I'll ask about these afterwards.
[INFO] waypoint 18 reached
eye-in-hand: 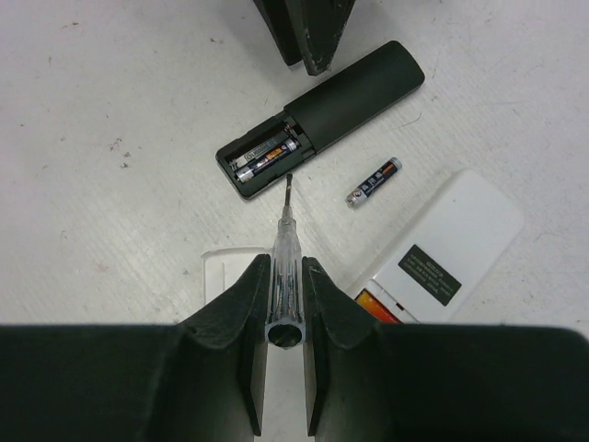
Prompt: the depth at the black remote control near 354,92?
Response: 240 millimetres

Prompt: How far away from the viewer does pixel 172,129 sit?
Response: 243 millimetres

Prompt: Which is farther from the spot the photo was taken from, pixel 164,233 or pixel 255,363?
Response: pixel 164,233

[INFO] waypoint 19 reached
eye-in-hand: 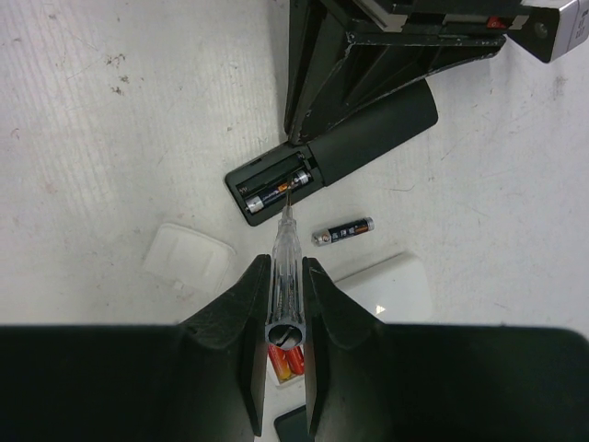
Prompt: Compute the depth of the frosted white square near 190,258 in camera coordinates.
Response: 229 millimetres

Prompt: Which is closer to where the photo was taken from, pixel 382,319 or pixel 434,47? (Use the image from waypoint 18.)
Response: pixel 382,319

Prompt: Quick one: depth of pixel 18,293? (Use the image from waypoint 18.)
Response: 219 millimetres

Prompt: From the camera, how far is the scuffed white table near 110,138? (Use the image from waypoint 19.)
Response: 207 millimetres

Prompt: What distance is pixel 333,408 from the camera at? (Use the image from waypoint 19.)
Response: 61 millimetres

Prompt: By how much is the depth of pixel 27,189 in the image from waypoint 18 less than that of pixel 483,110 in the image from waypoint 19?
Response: 41 millimetres

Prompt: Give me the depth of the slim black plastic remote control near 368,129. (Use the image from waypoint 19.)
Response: 236 millimetres

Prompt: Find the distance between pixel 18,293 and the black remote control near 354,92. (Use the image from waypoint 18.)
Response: 246 millimetres

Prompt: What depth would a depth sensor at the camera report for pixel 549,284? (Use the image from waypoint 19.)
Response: 321 millimetres

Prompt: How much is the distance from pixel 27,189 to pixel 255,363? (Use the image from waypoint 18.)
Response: 230 millimetres

